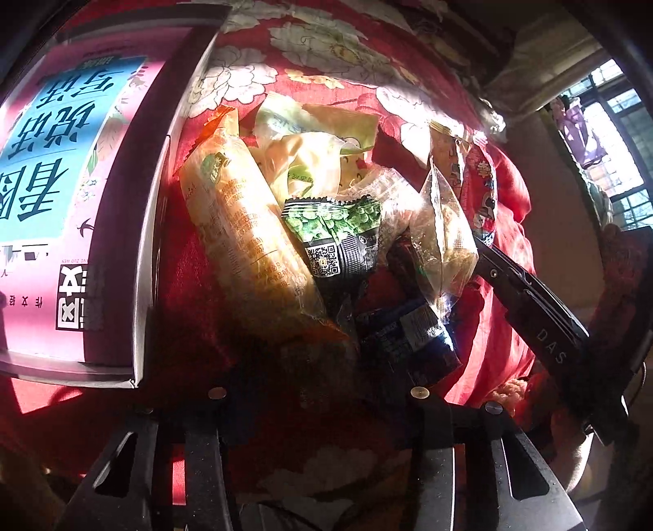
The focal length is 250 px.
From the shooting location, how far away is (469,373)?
0.538ft

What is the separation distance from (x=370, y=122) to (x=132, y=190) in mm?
143

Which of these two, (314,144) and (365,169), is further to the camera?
(365,169)

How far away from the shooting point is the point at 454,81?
0.345 m

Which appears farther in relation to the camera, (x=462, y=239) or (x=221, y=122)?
(x=462, y=239)

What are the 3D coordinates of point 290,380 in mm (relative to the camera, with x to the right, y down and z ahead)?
(-13, 41, 97)

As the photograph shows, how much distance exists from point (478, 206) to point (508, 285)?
0.182 feet

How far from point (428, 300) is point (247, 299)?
0.303 feet

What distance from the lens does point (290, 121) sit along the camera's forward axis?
0.445ft

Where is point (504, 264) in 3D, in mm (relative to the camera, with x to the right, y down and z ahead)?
(110, -10, 123)

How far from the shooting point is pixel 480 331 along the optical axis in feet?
0.567

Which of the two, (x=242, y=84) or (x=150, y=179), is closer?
(x=150, y=179)

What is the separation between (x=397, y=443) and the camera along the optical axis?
0.066 metres

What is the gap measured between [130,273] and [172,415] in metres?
0.064

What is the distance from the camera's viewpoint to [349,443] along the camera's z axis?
119mm

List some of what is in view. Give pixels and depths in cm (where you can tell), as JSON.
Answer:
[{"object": "green-and-black pea pack", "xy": [335, 237], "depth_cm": 9.6}, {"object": "shallow box", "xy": [155, 204], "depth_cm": 8.0}, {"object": "window", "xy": [612, 143]}, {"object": "long orange-yellow pack", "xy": [241, 229], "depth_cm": 8.1}, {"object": "red floral bedspread", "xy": [502, 327], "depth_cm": 19.7}, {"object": "pale cake", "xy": [445, 245], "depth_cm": 10.3}]

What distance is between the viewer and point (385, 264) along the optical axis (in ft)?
0.456

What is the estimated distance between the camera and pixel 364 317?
131 mm
